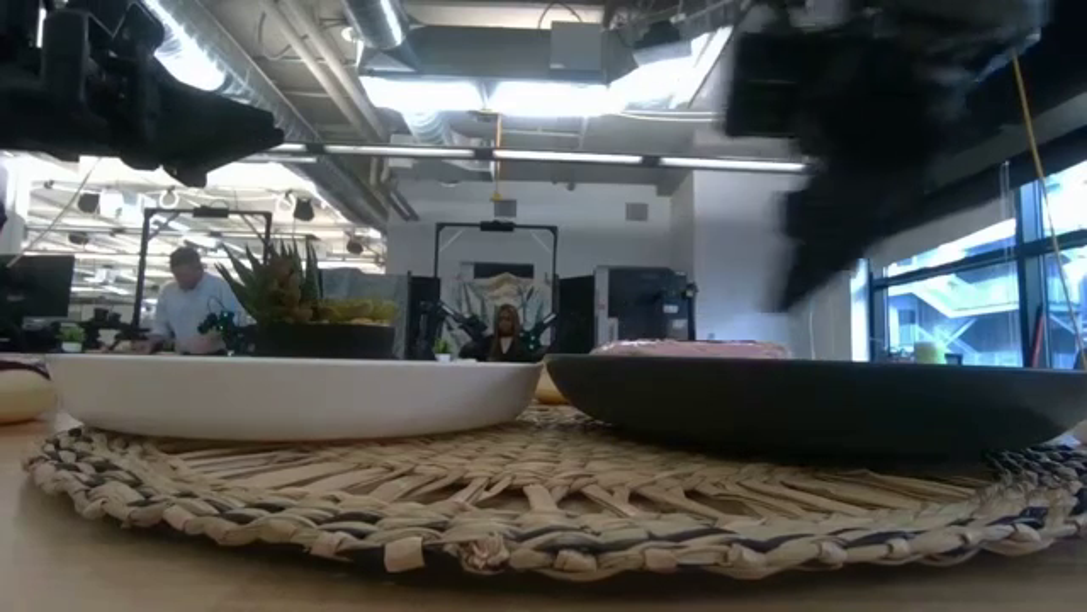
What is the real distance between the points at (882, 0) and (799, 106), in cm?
9.6
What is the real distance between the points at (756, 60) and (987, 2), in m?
0.107
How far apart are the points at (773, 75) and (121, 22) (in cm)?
40.8
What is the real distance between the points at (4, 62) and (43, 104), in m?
0.107
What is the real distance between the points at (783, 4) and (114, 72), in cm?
38.5
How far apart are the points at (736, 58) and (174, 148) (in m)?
0.356
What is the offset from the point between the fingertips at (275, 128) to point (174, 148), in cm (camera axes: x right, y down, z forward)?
-5.0, 2.5, -3.7
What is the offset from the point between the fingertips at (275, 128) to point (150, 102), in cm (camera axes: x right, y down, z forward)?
-5.1, 0.3, -5.8
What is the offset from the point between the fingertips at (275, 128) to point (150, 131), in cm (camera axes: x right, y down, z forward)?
-5.2, 2.0, -5.7
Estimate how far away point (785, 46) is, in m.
0.265
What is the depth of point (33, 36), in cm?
37.6
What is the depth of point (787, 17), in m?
0.261
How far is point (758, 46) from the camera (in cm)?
27.0
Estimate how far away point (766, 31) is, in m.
0.261
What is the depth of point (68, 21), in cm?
29.7
